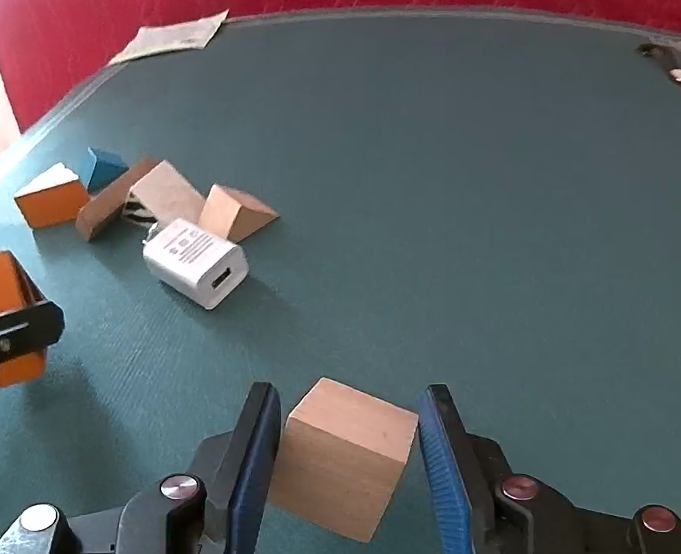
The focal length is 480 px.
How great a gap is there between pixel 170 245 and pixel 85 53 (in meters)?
0.668

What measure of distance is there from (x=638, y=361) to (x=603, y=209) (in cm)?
9.6

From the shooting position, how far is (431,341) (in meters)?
0.187

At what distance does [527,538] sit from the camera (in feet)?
0.202

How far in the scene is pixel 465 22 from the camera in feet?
1.433

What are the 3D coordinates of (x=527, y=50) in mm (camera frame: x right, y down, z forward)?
(171, -206, 377)

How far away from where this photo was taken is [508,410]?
160 mm

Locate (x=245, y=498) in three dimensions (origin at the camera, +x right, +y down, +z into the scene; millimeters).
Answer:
(-17, 39, 77)

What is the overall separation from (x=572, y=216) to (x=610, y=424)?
0.117 metres

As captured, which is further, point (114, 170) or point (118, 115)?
point (118, 115)

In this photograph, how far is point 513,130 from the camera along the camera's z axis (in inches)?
11.24

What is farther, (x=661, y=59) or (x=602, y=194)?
(x=661, y=59)

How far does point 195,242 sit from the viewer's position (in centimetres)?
21.3

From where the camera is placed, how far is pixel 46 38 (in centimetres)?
65.2

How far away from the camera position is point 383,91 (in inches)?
13.42

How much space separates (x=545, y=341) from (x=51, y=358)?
0.226 metres

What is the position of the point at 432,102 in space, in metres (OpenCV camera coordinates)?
(0.066, -0.124, 0.321)

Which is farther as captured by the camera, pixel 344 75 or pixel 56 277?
pixel 344 75

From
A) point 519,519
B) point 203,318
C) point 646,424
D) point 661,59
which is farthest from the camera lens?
point 661,59

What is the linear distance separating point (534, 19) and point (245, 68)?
0.313m

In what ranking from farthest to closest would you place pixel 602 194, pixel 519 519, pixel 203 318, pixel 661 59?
pixel 661 59
pixel 602 194
pixel 203 318
pixel 519 519

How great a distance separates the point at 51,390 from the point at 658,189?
0.339 metres

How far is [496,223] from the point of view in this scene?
22.9cm
